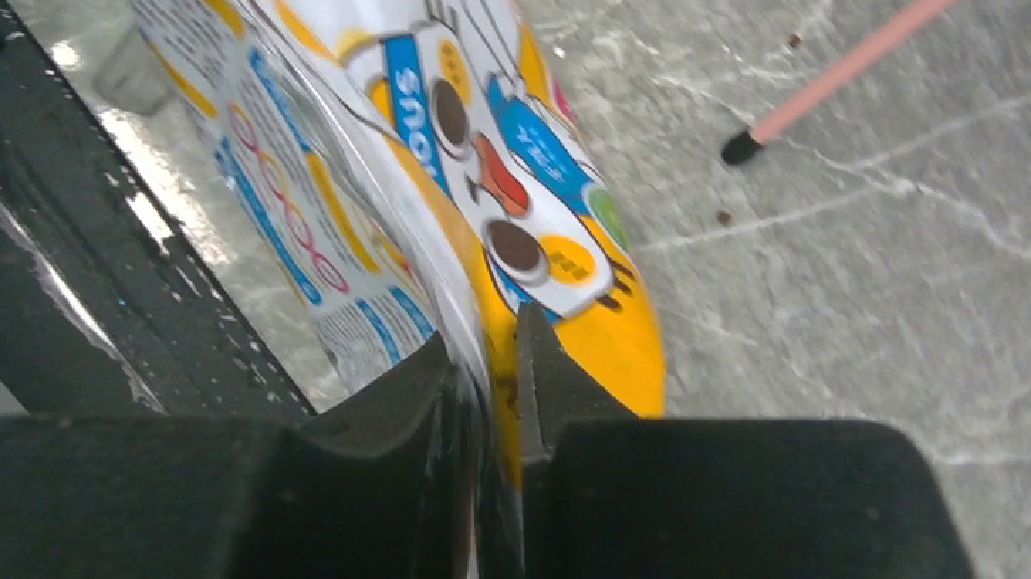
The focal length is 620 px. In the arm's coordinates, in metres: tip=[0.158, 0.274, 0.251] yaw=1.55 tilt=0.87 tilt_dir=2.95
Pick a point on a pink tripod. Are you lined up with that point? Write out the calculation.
Pink tripod: pixel (918, 14)
Going straight down, the gripper lands at: (440, 258)
Offset right in the picture: about 0.242 m
Offset up in the picture: about 0.132 m
Picture right, in the arm's axes = (cos(yaw), sin(yaw)) = (cos(1.55), sin(1.55)) = (0.021, 1.000)
Picture up, in the arm's axes = (-sin(yaw), cos(yaw)) = (-1.000, 0.021)
Move = offset right * picture right + offset up * picture up = 0.242 * (0.021, 1.000) + 0.132 * (-1.000, 0.021) = (-0.127, 0.245) m
Goal = tip + move = (0.158, 0.274) + (-0.127, 0.245) = (0.031, 0.519) m
Distance to move = sqrt((-0.127)^2 + 0.245^2) = 0.276 m
Lined up (within 0.02 m)? 0.276 >= 0.02, so no
